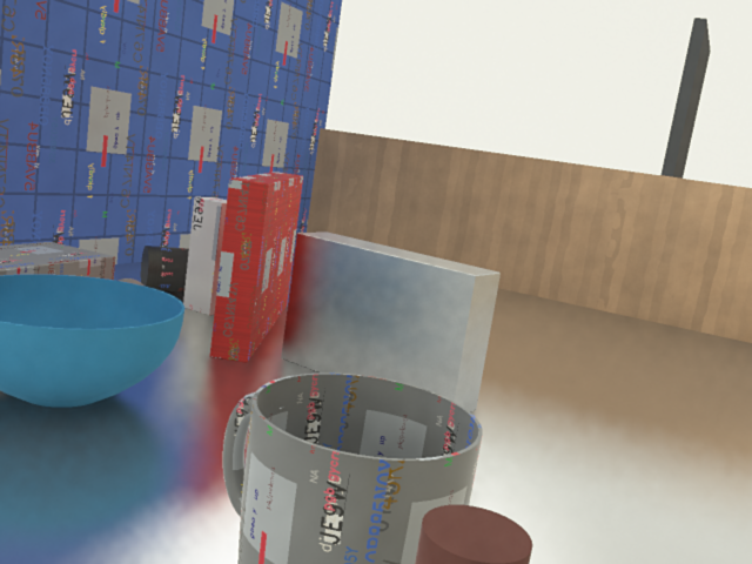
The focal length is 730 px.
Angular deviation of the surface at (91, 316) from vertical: 27 degrees
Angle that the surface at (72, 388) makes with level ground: 49 degrees
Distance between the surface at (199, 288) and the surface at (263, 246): 17.7 cm
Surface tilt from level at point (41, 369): 67 degrees
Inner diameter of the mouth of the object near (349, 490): 9.1 cm
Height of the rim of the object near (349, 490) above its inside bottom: 8.8 cm
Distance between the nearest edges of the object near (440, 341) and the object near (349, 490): 21.3 cm
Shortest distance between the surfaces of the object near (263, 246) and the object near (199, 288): 2.1 cm
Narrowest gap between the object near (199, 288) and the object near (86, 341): 19.6 cm
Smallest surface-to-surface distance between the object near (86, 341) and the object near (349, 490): 13.4 cm
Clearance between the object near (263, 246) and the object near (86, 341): 7.0 cm
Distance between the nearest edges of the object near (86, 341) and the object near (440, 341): 12.6 cm
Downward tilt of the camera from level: 10 degrees
